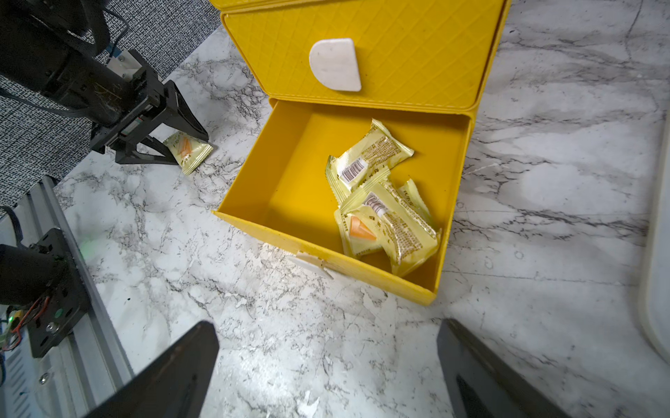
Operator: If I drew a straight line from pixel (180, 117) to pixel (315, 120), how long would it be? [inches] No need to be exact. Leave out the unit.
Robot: 7
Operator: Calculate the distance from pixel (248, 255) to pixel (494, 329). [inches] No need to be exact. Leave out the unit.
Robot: 9
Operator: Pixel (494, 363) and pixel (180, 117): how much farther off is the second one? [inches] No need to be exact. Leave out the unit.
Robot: 9
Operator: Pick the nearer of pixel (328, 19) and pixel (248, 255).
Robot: pixel (328, 19)
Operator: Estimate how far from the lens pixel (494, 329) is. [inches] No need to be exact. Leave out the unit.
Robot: 7
